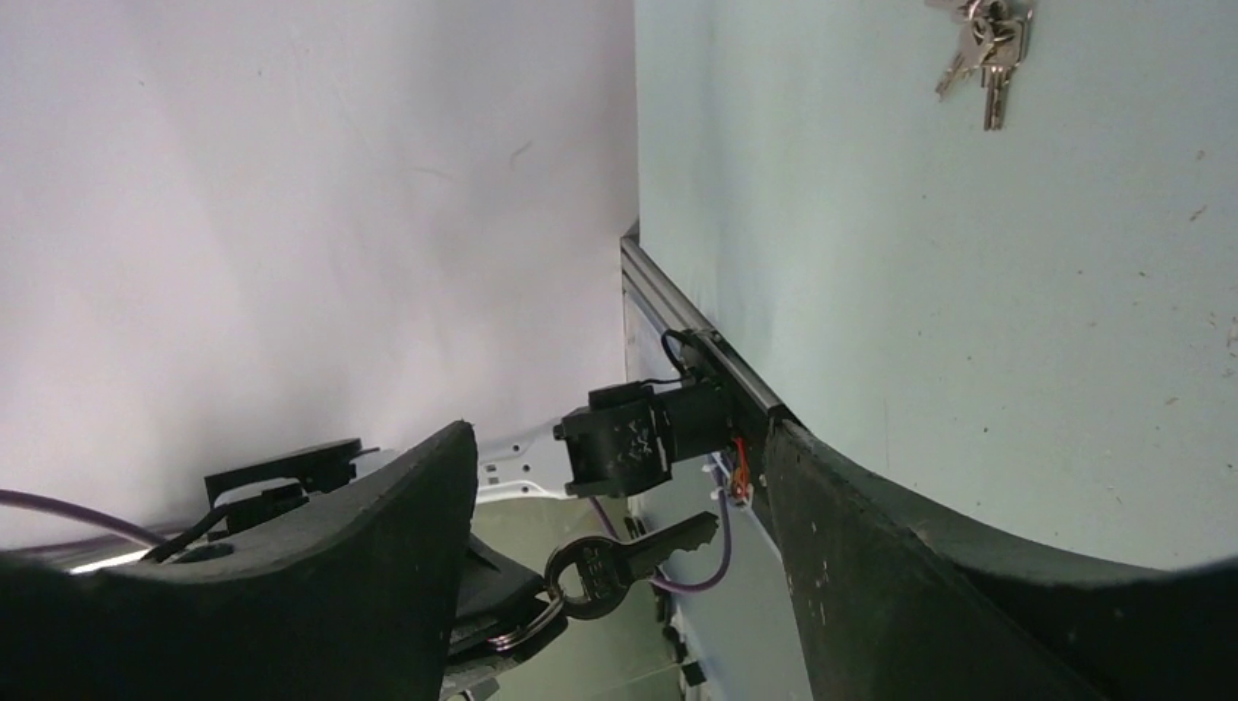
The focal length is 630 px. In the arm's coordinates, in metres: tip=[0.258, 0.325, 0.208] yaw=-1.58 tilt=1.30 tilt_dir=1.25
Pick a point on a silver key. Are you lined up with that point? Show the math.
Silver key: pixel (1003, 59)
Spot straight below the gripper: (1207, 312)
Gap right in the picture: about -0.099 m
Gap up in the picture: about 0.059 m
Picture right, in the arm's axes = (cos(yaw), sin(yaw)) = (cos(-1.58), sin(-1.58)) = (-0.009, -1.000)
Picture up, in the arm's axes = (-sin(yaw), cos(yaw)) = (1.000, -0.009)
Move = gap right * picture right + gap up * picture up = -0.099 * (-0.009, -1.000) + 0.059 * (1.000, -0.009) = (0.060, 0.098) m
Target = tip + move = (0.258, 0.325) + (0.060, 0.098) = (0.318, 0.423) m
Distance to move = sqrt(0.060^2 + 0.098^2) = 0.115 m
Lined up (within 0.02 m)? 0.115 >= 0.02, so no
